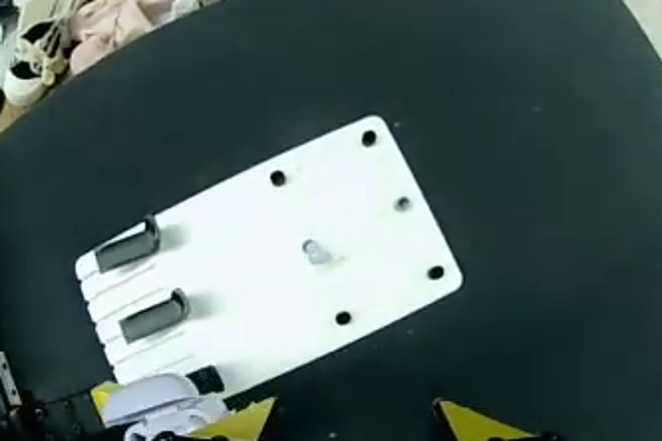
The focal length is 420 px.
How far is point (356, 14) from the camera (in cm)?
36.3
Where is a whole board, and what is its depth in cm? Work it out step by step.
Location: (370, 213)
Endpoints: (221, 183), (306, 362)
Apparent size = √((306 - 221)² + (362 - 183)²) = 198 px
Real size ≈ 16.0 cm
Distance = focal length · real size / apparent size = 420 · 16.0 / 198 = 33.9 cm
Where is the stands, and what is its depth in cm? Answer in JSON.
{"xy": [154, 316], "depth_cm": 28.8}
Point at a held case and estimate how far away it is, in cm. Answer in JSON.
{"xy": [154, 406], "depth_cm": 15.4}
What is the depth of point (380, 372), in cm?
32.6
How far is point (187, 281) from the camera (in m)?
0.317
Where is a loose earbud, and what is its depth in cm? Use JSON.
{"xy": [311, 251], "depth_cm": 29.5}
